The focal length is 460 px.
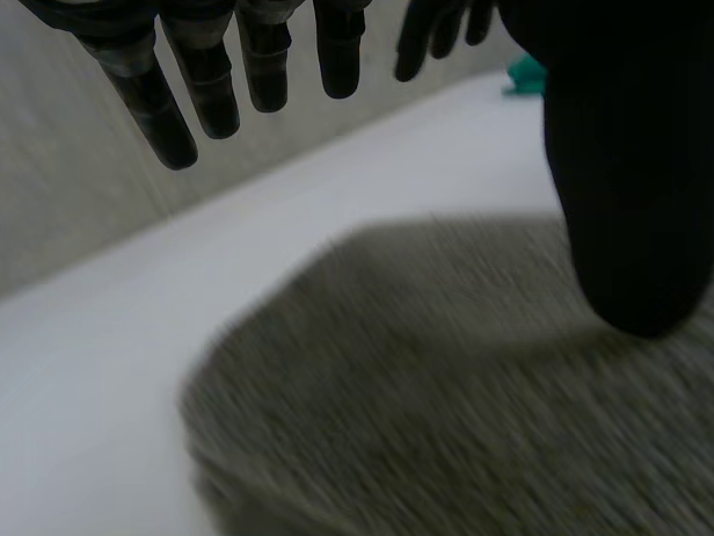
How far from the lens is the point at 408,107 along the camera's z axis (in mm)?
833

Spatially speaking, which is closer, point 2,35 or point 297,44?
point 2,35

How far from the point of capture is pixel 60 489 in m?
0.22

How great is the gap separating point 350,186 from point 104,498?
0.37 metres

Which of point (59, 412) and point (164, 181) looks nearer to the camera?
point (59, 412)

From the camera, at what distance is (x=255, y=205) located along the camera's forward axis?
0.56 metres

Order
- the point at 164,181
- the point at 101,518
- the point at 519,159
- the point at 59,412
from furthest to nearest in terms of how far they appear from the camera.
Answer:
1. the point at 164,181
2. the point at 519,159
3. the point at 59,412
4. the point at 101,518

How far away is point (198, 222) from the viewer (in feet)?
1.88

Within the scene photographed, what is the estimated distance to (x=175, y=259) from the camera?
1.534 feet

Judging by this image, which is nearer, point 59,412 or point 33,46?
point 59,412

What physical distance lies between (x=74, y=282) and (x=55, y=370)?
22.2cm

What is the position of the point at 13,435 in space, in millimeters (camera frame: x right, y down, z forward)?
(-207, 101, 270)

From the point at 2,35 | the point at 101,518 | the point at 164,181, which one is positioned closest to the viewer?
the point at 101,518

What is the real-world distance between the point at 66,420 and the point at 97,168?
415mm

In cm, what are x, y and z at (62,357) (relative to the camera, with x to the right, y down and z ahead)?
(-22.6, 6.9, 34.4)

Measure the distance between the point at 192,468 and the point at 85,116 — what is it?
0.52 m

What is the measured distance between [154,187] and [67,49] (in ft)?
0.61

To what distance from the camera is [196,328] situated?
31.8cm

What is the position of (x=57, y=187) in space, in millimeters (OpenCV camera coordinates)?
(-373, -101, 559)

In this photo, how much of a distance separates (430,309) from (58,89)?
545mm

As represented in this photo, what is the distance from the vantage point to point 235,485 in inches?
7.35

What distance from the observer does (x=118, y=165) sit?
59.4 centimetres

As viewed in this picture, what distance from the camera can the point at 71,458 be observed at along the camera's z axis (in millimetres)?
235
